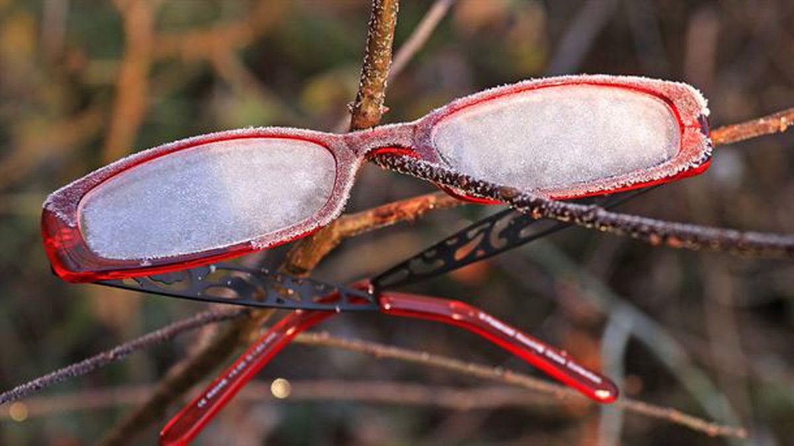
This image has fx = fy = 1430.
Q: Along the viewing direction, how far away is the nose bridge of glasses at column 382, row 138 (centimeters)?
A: The nose bridge of glasses at column 382, row 138 sits about 28.0 cm away.
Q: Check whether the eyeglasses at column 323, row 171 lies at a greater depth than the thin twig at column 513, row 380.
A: Nope
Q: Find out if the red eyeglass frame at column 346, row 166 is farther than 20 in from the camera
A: Nope
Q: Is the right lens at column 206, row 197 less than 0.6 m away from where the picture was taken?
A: Yep
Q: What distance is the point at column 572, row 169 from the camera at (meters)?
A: 0.292 m from the camera.
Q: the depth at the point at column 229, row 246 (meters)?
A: 0.271 m or so.
